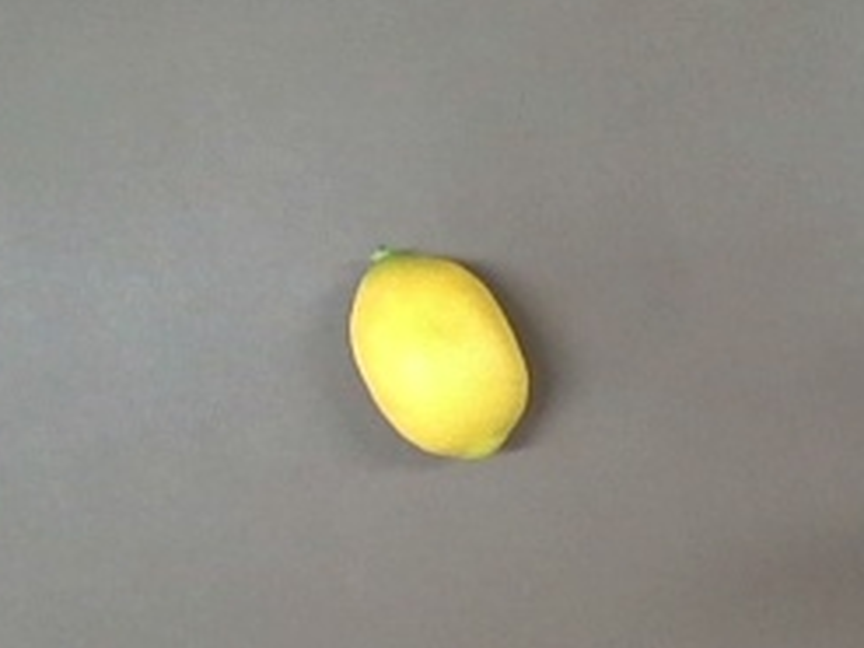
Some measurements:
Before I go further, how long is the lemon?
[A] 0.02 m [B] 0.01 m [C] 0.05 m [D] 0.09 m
D
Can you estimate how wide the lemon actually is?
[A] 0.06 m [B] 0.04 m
A
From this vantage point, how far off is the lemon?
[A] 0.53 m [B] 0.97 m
A
